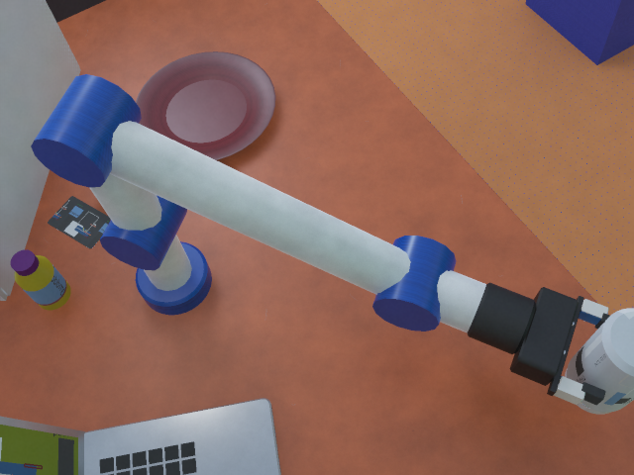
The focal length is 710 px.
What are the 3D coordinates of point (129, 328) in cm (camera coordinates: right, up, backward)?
(-24.3, -11.7, -91.5)

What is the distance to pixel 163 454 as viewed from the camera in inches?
32.17

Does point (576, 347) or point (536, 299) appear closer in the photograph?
point (536, 299)

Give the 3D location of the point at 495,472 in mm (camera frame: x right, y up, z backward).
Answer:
(200, -263, -790)

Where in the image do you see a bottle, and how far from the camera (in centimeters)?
[40,280], 87.9 centimeters

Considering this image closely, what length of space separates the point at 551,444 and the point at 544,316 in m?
0.176

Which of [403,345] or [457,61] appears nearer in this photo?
[403,345]

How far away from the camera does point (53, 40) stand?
1.062 metres

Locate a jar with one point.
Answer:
(607,363)

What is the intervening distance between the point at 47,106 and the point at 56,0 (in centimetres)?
50.4

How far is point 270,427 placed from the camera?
0.823 meters

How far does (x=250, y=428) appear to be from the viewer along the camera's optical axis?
0.824 m

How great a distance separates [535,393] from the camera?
0.831 metres

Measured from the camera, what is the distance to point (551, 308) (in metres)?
0.728

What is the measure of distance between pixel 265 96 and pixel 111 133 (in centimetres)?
46.0

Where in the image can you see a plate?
(209, 102)

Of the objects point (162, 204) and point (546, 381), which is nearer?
point (546, 381)

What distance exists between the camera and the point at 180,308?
0.902 metres

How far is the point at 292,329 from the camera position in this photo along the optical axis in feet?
2.941

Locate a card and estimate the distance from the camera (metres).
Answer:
(80, 222), 1.003 metres

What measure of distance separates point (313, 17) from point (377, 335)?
0.576 meters
